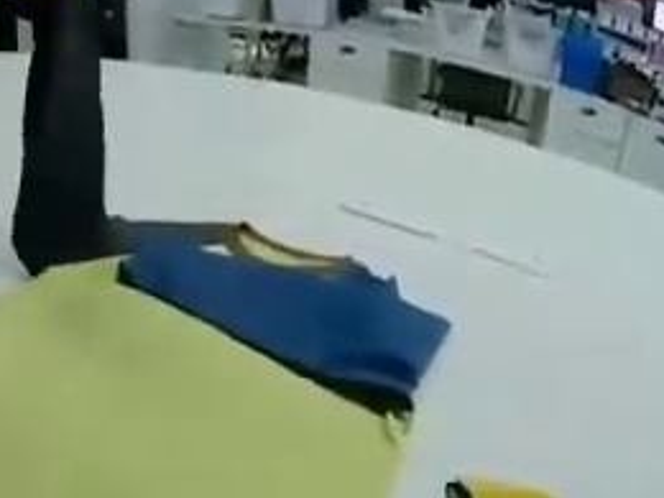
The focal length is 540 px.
- What is the depth value of the point at x=16, y=284? Answer in m. Digits only.
= 0.430
- Depth-wise, which is further back, the point at x=11, y=57 or the point at x=57, y=325?
= point at x=11, y=57
- When you look at this picture and think about how far things are from the camera, which would you say is nearer, the point at x=264, y=8 or the point at x=389, y=154?
= point at x=389, y=154
- Check: the point at x=514, y=343 nearer than 0.9 meters to camera?
= Yes
- What distance separates the point at x=297, y=29 from the camera? Answer in m. Digits only.
= 2.496
- Judging from the image, how far is the point at x=297, y=29 from the point at x=514, y=343? Answer in m. Digits only.
= 2.328
- Based on this photo, what's the distance between the point at x=11, y=57 and the point at x=57, y=325? Answer in m. Digits only.
= 1.449
